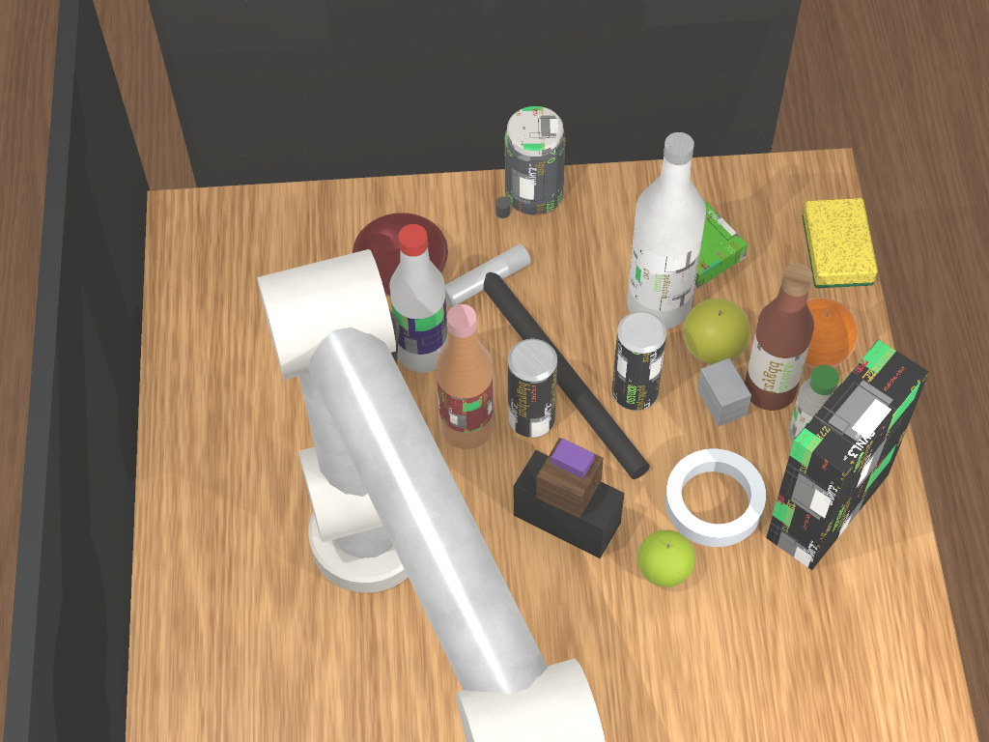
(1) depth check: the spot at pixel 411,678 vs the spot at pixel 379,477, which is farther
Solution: The farther one is the spot at pixel 411,678.
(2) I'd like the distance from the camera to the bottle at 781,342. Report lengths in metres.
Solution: 1.88 meters or so.
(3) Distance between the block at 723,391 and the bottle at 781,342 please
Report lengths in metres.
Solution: My estimate is 0.11 meters.
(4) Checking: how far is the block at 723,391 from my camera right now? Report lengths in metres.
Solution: 1.96 meters, roughly.
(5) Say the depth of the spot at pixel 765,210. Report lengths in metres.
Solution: 2.14 meters or so.
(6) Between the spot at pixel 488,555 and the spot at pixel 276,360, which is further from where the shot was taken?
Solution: The spot at pixel 276,360 is the farther one.
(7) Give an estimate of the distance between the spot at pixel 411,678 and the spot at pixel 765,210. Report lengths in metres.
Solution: Best guess: 0.73 meters.
